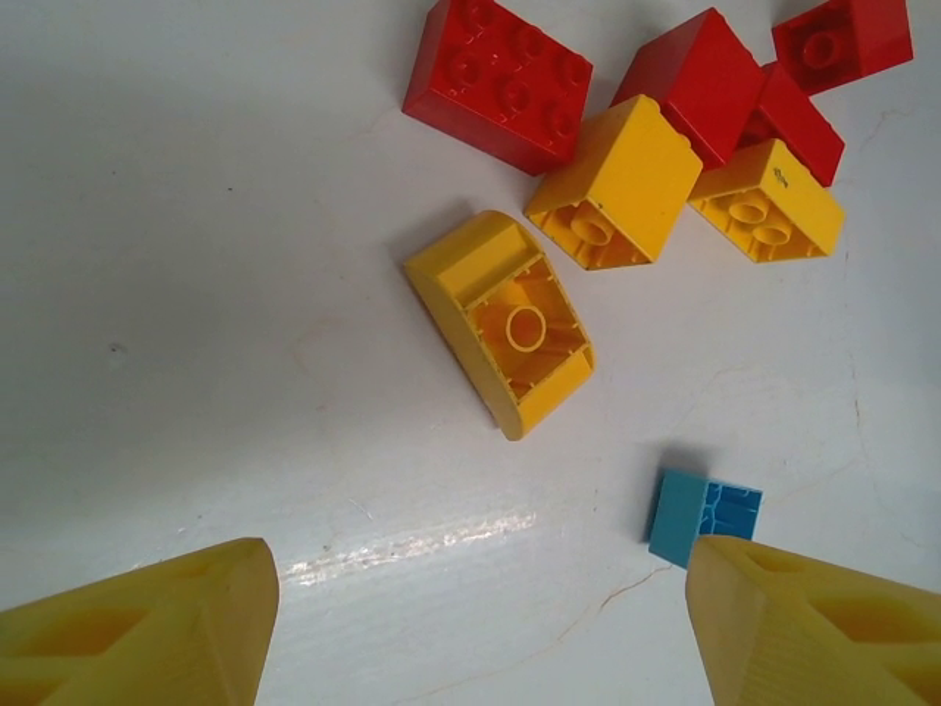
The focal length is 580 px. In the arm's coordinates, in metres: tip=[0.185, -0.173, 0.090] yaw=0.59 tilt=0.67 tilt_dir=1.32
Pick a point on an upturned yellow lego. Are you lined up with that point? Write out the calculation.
Upturned yellow lego: pixel (503, 319)
Spot straight below the gripper: (340, 474)
Offset right in the picture ≈ 0.040 m
Offset up in the picture ≈ 0.042 m
Picture right, in the arm's axes = (cos(yaw), sin(yaw)) = (cos(0.59), sin(0.59)) = (0.831, 0.556)
Picture up, in the arm's axes = (-sin(yaw), cos(yaw)) = (-0.556, 0.831)
Move = offset right × picture right + offset up × picture up = 0.040 × (0.831, 0.556) + 0.042 × (-0.556, 0.831) = (0.010, 0.057) m
Goal = tip + move = (0.185, -0.173) + (0.010, 0.057) = (0.195, -0.116) m
Length of the move = √(0.010² + 0.057²) = 0.058 m
Lined up (within 0.02 m)? 0.058 ≥ 0.02, so no
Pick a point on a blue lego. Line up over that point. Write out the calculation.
Blue lego: pixel (703, 515)
Spot straight below the gripper: (340, 474)
Offset right in the picture ≈ 0.128 m
Offset up in the picture ≈ -0.029 m
Picture right, in the arm's axes = (cos(yaw), sin(yaw)) = (cos(0.59), sin(0.59)) = (0.831, 0.556)
Picture up, in the arm's axes = (-sin(yaw), cos(yaw)) = (-0.556, 0.831)
Move = offset right × picture right + offset up × picture up = 0.128 × (0.831, 0.556) + (-0.029) × (-0.556, 0.831) = (0.122, 0.047) m
Goal = tip + move = (0.185, -0.173) + (0.122, 0.047) = (0.307, -0.126) m
Length of the move = √(0.122² + 0.047²) = 0.131 m
Lined up already (within 0.02 m)? 0.131 ≥ 0.02, so no
